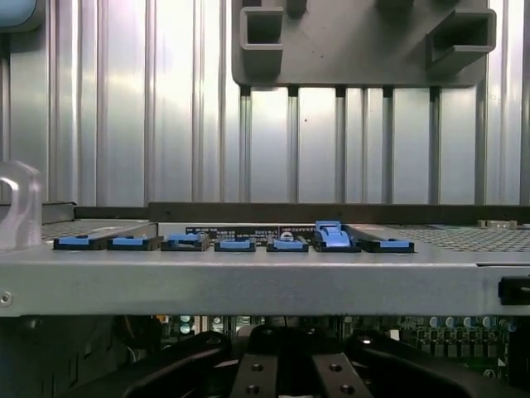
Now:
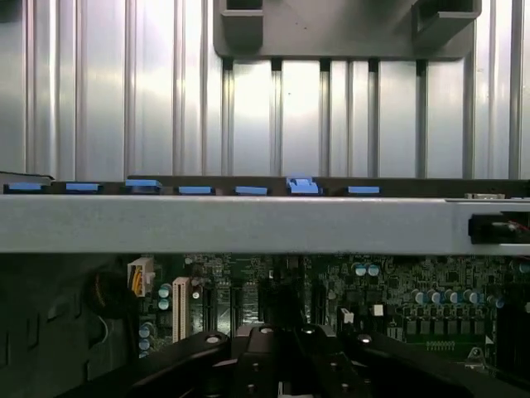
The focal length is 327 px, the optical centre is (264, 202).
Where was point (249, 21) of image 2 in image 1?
[269, 53]
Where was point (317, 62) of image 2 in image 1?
[333, 89]
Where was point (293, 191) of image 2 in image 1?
[327, 244]
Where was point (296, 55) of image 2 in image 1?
[312, 83]
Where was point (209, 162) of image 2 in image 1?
[228, 187]
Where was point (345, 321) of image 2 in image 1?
hidden
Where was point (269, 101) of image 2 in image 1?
[286, 127]
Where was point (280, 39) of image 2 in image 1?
[297, 67]
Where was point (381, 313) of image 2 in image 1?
[397, 338]
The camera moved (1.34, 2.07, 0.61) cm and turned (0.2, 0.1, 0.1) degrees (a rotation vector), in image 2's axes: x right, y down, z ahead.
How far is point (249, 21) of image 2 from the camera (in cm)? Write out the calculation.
Same point in image 1: (269, 53)
Lens distortion: small
Corrected for the turn = (269, 53) rotated by (-0.2, -0.1, -0.1) degrees = (268, 54)
Parallax in y = 54 - 21 = 33 px
Pixels from centre = 54 - 202 = -148 px
Depth = (focal length * move down - pixels from centre * move ahead) / parallax = (327 * 2.07 - (-148) * 0.61) / 33 = (676.89 - (-90.28)) / 33 = 767.17 / 33 = 23.2 cm
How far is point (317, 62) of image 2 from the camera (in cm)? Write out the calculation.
Same point in image 1: (333, 89)
Lens distortion: small
Corrected for the turn = (333, 89) rotated by (-0.2, -0.1, -0.1) degrees = (332, 90)
Parallax in y = 90 - 62 = 28 px
Pixels from centre = 90 - 202 = -112 px
Depth = (focal length * move down - pixels from centre * move ahead) / parallax = (327 * 2.07 - (-112) * 0.61) / 28 = (676.89 - (-68.32)) / 28 = 745.21 / 28 = 26.6 cm
